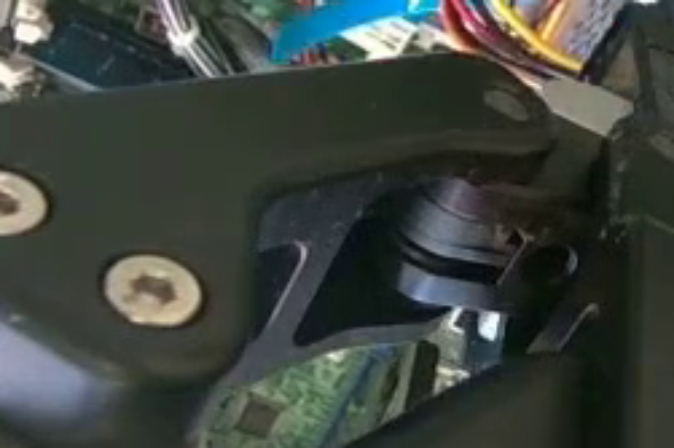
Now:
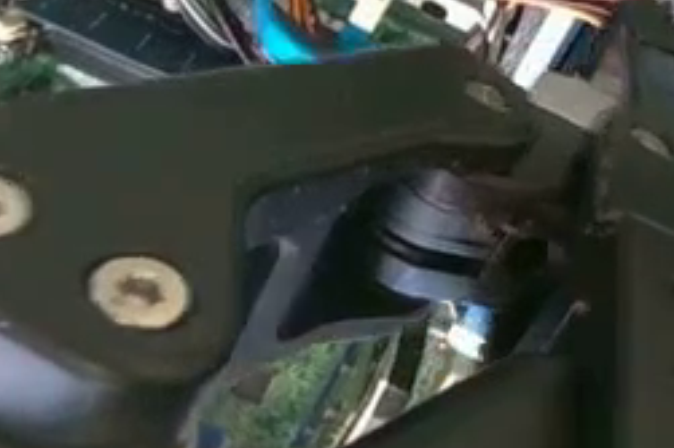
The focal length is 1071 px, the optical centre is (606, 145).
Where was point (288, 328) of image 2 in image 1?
on the gripper
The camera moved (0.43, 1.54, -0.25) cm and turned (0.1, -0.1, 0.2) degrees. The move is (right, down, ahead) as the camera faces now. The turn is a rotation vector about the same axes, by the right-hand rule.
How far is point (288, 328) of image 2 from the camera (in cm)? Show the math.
Same point in image 1: it moves with the camera, so can't triangulate
Depth by eye ≈ 9.9 cm
